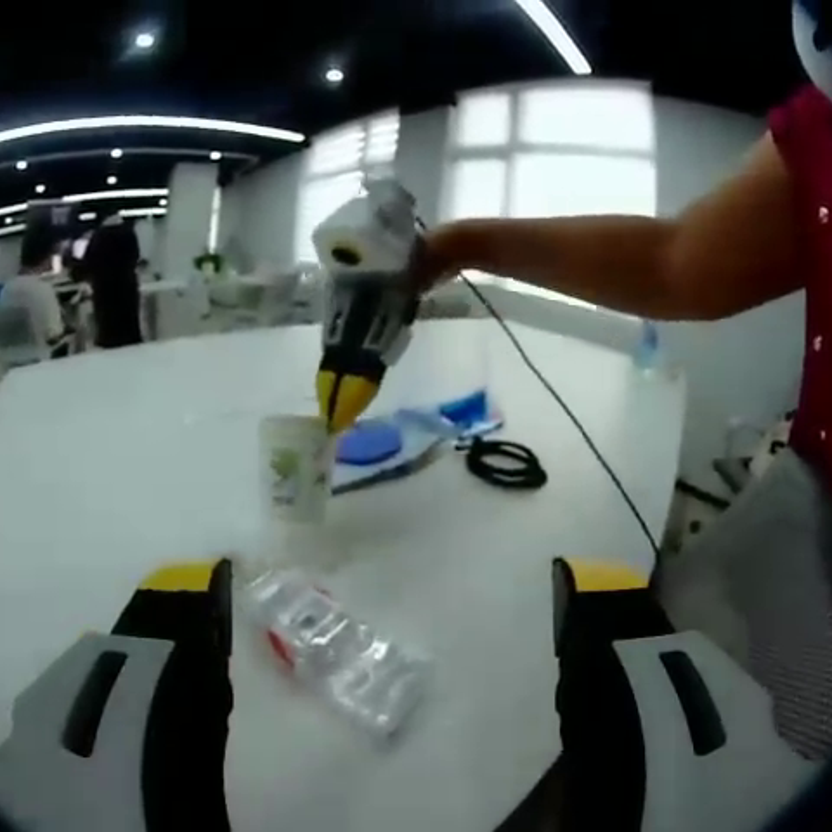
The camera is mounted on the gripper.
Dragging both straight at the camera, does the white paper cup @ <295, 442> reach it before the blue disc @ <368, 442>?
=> Yes
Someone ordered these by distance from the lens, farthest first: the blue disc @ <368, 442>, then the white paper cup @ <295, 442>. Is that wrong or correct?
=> Correct
